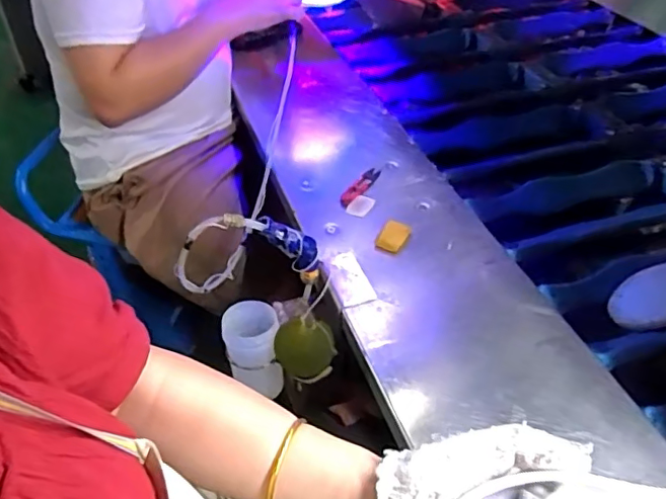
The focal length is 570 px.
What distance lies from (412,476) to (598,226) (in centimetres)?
70.3

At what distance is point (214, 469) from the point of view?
14.13 inches

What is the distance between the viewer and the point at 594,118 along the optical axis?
1.093 meters

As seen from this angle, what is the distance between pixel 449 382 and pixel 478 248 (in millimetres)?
202

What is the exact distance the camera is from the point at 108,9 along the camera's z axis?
2.612 feet

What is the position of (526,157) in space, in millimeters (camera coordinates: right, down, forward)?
(344, -166, 1047)

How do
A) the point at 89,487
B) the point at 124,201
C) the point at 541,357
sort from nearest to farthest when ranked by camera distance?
1. the point at 89,487
2. the point at 541,357
3. the point at 124,201

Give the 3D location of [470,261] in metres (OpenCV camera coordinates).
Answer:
(0.177, 0.016, 0.754)

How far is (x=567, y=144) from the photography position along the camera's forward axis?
1062mm

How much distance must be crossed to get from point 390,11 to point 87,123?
846 millimetres

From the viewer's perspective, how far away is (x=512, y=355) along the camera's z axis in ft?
2.143

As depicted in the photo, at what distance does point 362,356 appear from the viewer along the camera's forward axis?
658 mm

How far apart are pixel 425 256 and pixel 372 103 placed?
1.353 ft

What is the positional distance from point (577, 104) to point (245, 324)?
0.793m

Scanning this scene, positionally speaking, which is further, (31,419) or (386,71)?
(386,71)

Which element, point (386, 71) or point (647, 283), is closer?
point (647, 283)

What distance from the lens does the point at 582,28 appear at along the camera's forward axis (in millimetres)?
1473

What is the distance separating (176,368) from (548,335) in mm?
457

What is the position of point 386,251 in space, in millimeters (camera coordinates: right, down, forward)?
(70, 3, 771)

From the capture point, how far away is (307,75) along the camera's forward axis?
111.7 cm

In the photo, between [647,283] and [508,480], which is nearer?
[508,480]

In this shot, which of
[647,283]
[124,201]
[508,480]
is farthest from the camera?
[124,201]

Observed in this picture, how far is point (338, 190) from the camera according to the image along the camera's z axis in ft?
2.875
